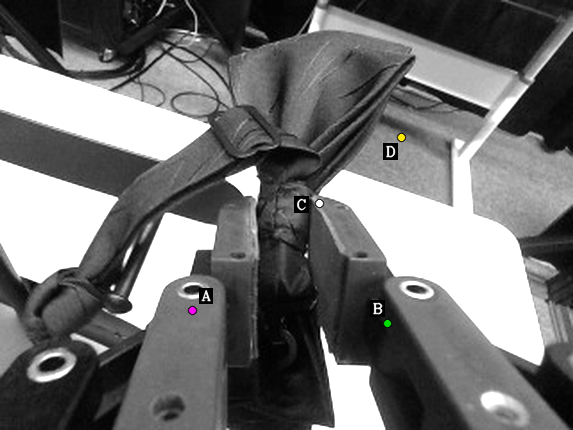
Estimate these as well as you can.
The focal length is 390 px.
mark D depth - 68in
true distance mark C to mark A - 2in
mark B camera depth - 3in
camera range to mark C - 4in
